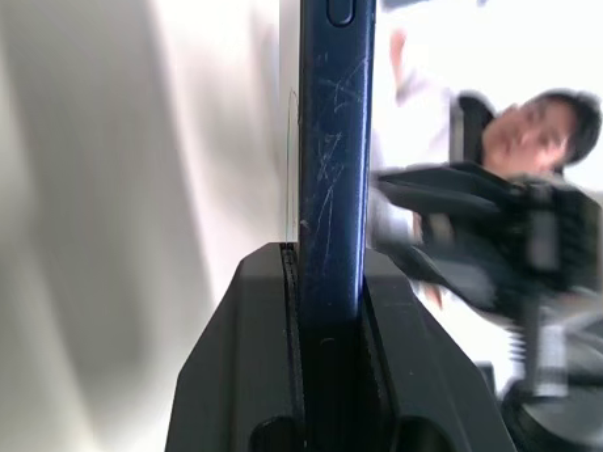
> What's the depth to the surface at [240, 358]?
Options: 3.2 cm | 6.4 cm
6.4 cm
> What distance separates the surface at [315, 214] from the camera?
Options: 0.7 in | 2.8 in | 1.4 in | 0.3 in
2.8 in
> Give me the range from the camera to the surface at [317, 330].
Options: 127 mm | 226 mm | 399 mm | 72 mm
72 mm
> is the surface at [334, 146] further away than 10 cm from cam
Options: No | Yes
No
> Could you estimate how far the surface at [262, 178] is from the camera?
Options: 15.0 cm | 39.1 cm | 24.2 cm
24.2 cm
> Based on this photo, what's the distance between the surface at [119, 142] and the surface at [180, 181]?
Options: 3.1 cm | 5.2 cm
3.1 cm
